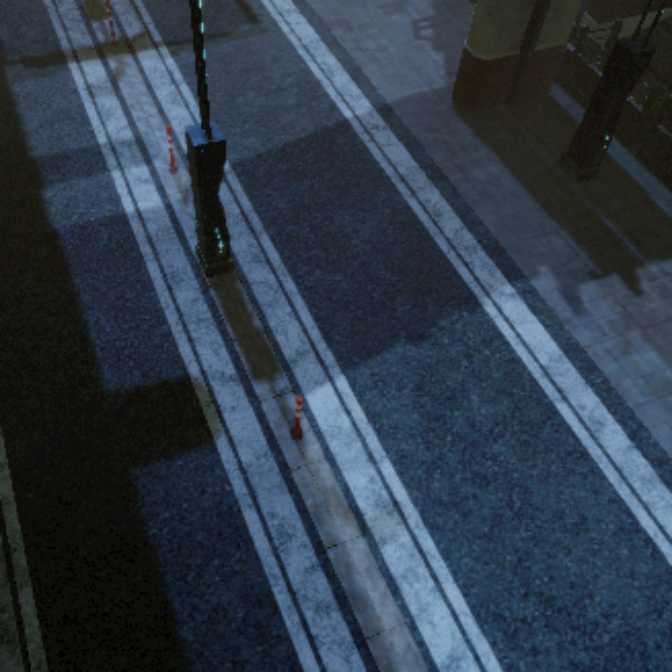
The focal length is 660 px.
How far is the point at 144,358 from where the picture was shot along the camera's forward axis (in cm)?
1012

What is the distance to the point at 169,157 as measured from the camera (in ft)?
43.7

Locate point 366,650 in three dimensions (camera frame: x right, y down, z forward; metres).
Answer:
(0.37, 3.84, 7.61)

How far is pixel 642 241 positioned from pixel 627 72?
2.86m

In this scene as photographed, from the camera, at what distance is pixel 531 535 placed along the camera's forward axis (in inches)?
346

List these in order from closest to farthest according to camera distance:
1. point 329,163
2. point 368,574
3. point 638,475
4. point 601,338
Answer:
point 368,574 < point 638,475 < point 601,338 < point 329,163

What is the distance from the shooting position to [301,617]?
306 inches

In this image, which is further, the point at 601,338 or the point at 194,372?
the point at 601,338

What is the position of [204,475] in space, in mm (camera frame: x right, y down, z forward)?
(-1856, 1971, 8902)

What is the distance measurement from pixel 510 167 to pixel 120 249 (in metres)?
7.82

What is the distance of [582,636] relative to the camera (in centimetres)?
797

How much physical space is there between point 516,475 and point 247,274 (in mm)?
5541

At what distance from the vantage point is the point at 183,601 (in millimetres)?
7748

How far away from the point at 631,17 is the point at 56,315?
13455 millimetres

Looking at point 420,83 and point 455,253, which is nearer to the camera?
point 455,253

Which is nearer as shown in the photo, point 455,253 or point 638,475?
point 638,475

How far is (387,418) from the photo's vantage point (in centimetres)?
981

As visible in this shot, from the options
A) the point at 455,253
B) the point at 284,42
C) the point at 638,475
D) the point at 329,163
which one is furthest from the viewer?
the point at 284,42

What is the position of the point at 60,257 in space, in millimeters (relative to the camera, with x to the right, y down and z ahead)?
(-4796, -1306, 11352)

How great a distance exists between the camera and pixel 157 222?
12.1m

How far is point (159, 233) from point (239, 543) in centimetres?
611

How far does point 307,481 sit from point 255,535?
1.05 meters

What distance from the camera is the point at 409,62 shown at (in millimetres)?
16190
